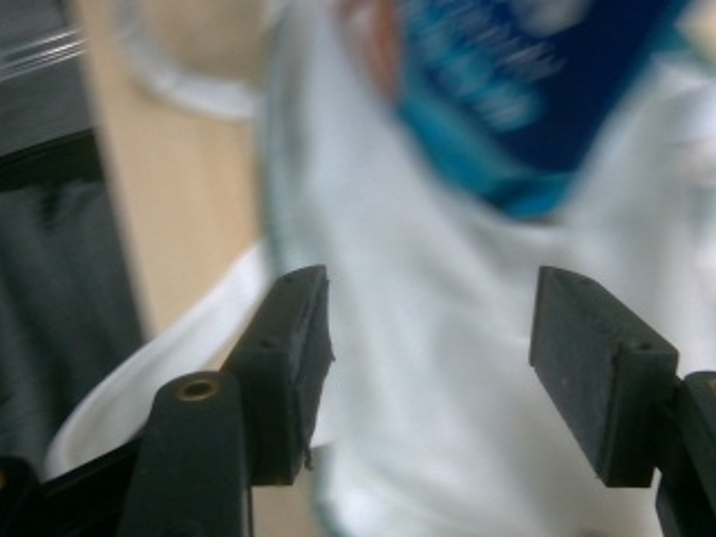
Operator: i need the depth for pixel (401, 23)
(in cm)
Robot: 15.8 cm
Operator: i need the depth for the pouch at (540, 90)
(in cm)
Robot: 13.0 cm
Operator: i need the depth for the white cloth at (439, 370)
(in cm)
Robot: 18.6 cm
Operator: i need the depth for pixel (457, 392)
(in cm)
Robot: 18.4 cm
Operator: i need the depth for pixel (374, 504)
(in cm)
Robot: 19.0 cm
